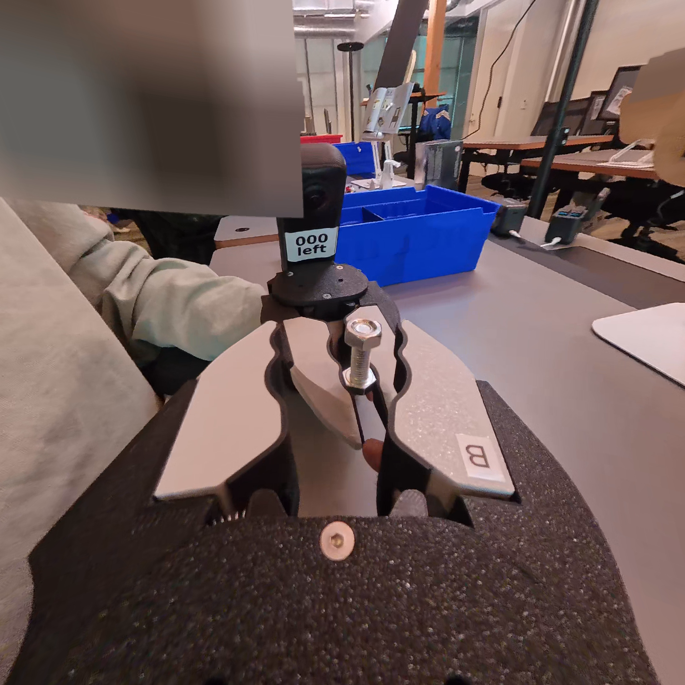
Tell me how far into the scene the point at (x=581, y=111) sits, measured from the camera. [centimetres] 232 centimetres
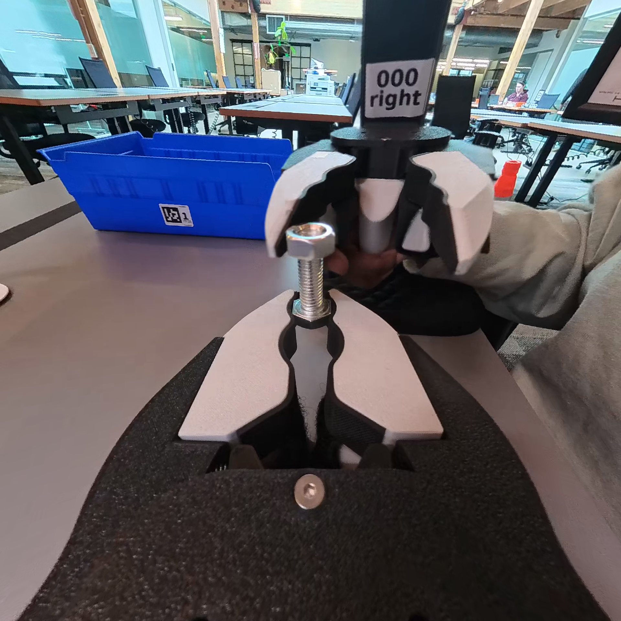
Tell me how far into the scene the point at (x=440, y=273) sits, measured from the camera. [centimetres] 26 centimetres
